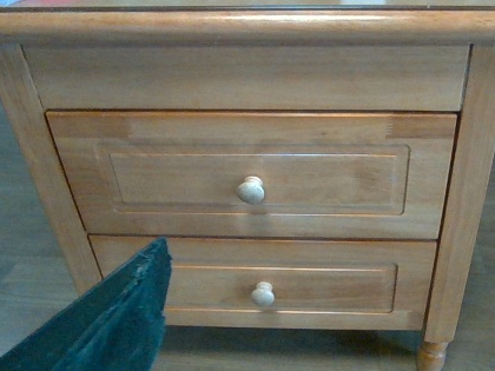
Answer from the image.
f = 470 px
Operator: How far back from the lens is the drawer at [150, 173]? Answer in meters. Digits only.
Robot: 0.456
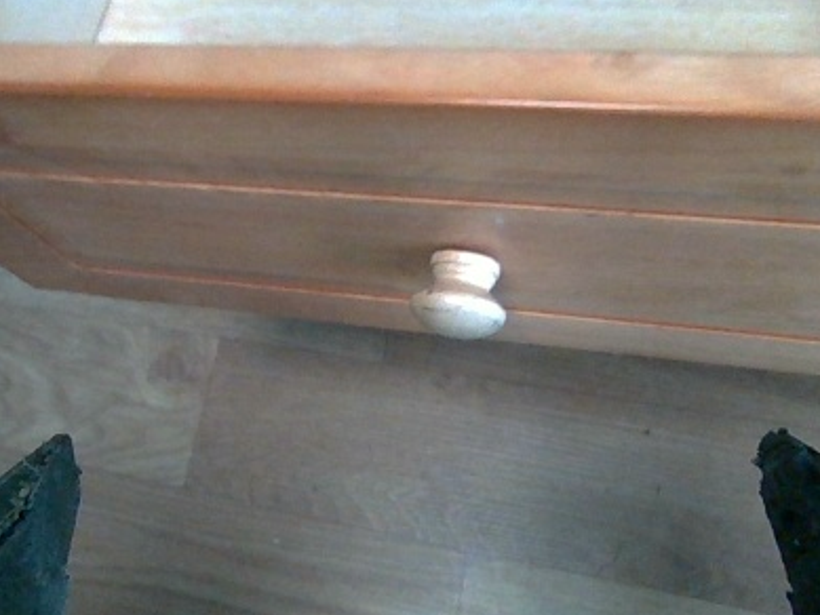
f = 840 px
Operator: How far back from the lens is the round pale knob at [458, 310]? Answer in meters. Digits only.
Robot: 0.212
